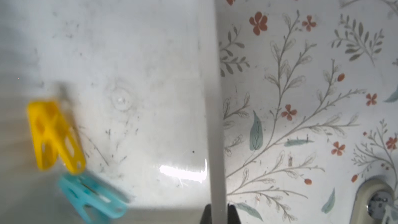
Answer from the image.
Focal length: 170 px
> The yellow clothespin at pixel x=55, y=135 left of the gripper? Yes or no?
yes
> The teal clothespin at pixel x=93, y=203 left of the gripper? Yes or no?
yes
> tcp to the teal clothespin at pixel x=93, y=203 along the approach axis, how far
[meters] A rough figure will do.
0.03 meters
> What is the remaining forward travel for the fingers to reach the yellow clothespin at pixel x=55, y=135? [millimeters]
35 millimeters
